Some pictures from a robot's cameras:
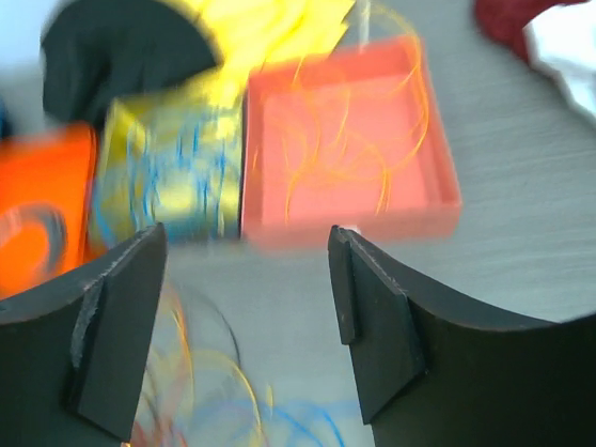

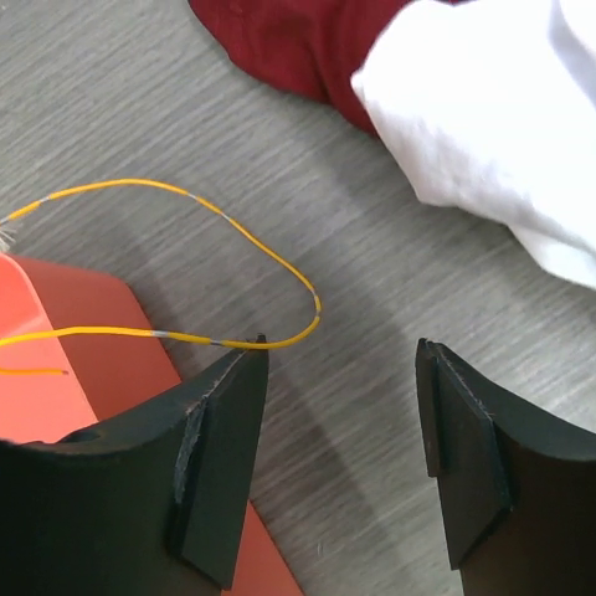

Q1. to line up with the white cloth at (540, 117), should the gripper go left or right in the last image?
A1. right

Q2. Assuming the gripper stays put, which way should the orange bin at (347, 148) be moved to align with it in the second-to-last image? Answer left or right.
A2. left

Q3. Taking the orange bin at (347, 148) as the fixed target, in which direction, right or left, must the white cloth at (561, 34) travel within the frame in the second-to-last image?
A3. left

